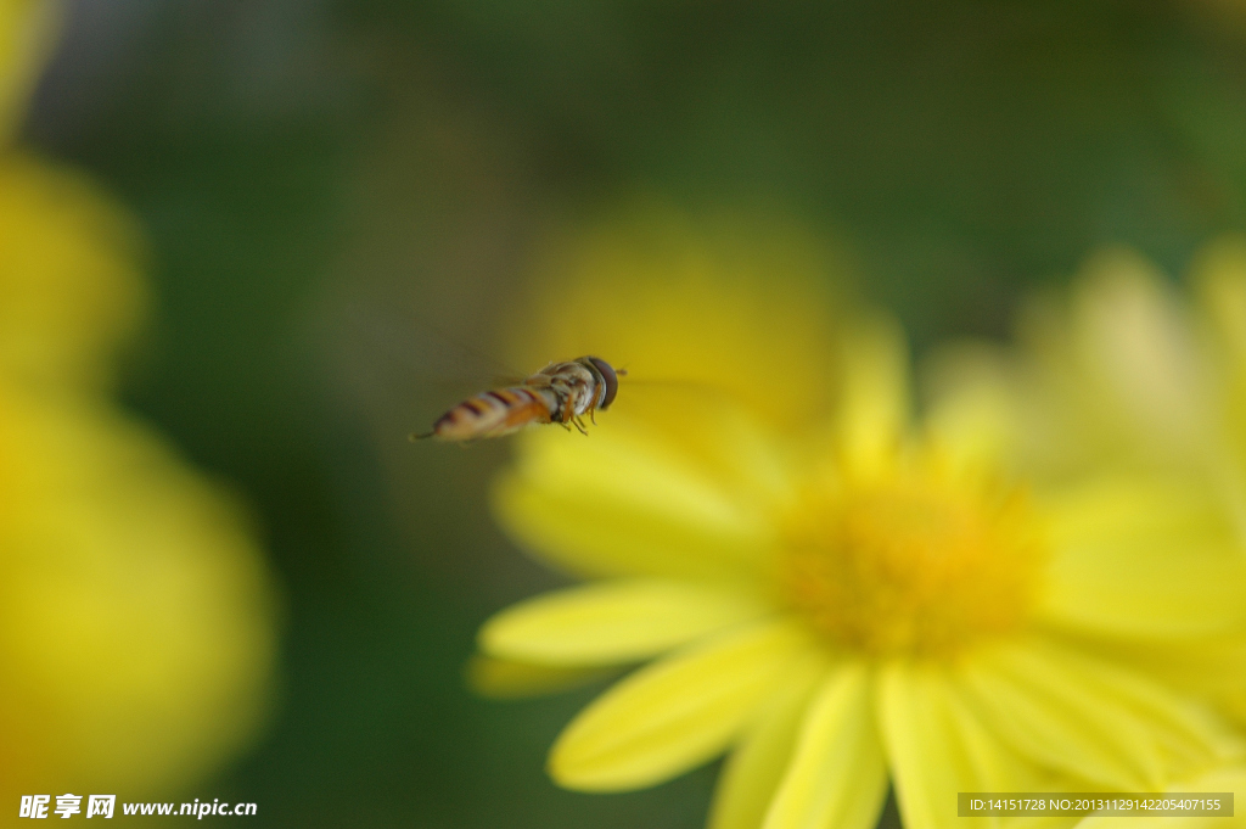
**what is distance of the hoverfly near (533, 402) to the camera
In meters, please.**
0.084 m

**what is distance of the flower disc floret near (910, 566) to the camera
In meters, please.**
0.093 m

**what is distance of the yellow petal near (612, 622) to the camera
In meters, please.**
0.089 m

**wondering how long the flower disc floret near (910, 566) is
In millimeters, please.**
13 mm

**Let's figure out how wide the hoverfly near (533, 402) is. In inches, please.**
0.1 in

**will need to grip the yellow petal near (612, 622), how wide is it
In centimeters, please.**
0.4 cm

